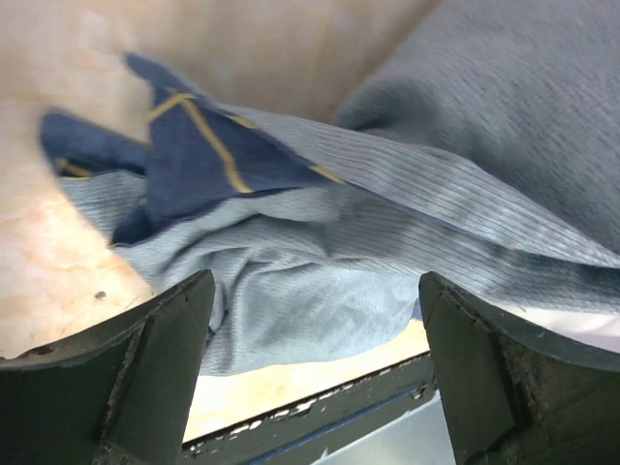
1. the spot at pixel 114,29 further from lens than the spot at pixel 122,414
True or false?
true
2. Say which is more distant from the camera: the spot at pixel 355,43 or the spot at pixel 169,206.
the spot at pixel 355,43
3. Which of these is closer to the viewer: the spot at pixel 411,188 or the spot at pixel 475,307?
the spot at pixel 475,307
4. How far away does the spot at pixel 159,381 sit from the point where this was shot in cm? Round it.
10 centimetres
